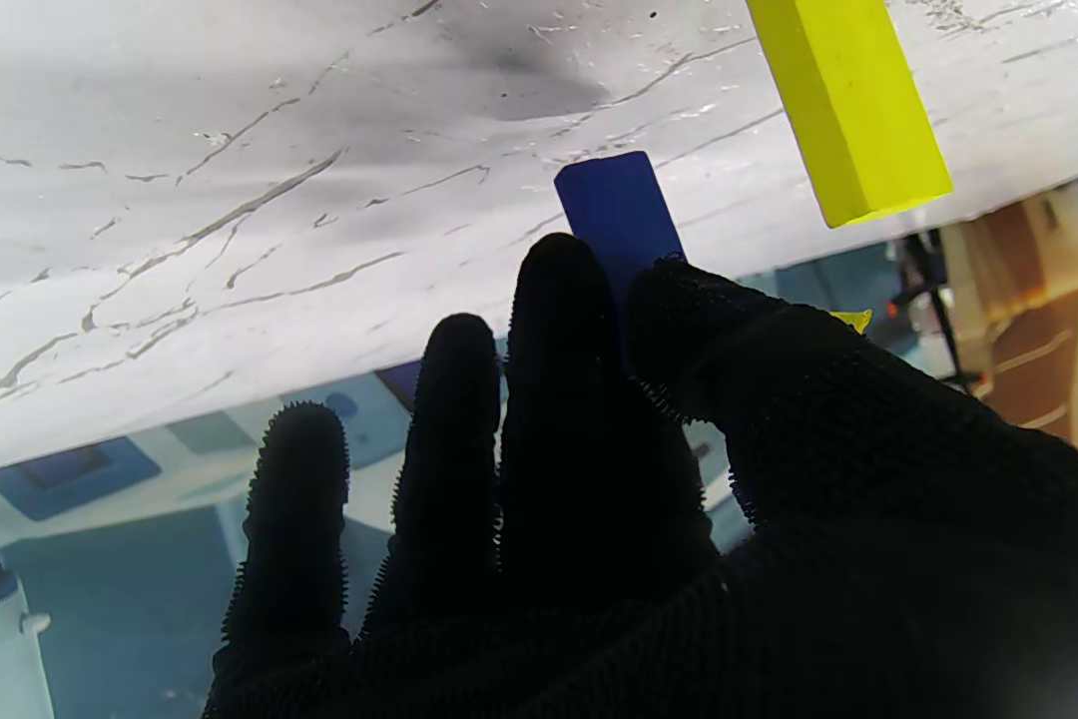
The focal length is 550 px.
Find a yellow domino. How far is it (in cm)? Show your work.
Location: (829, 41)
Edges: (790, 118), (910, 74)
Apparent size = √((910 − 790)² + (118 − 74)²) = 128 px
True size ≈ 1.6 cm
Depth = focal length × true size ÷ apparent size = 550 × 1.6 ÷ 128 = 6.9 cm
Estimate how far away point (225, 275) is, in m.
0.134
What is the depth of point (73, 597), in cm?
39.2
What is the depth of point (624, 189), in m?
0.106
